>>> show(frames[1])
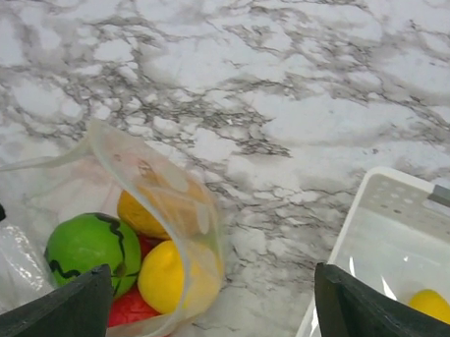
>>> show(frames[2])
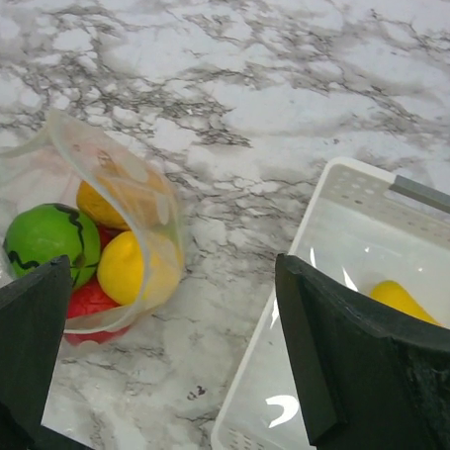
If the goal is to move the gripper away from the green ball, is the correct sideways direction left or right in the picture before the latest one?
right

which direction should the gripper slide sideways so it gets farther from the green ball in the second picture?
right

